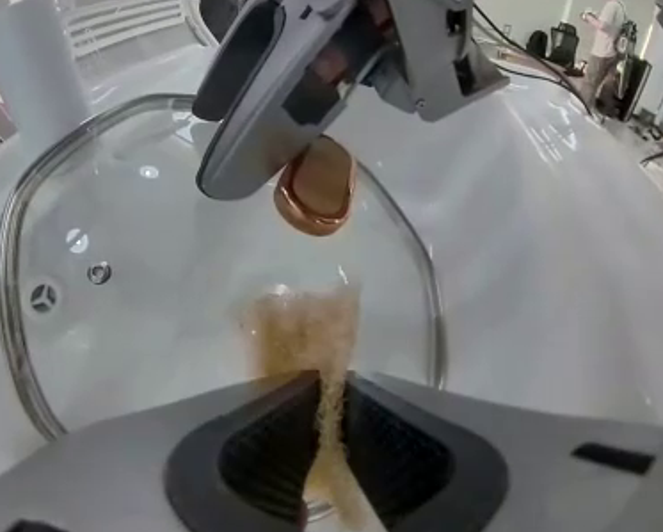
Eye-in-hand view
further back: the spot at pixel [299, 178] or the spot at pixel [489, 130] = The spot at pixel [489, 130]
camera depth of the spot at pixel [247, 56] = 0.133 meters
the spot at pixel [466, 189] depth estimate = 0.238 meters
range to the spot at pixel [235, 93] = 0.152 meters
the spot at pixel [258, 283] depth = 0.272 meters
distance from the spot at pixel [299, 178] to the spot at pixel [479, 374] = 0.173 meters
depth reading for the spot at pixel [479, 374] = 0.169 meters
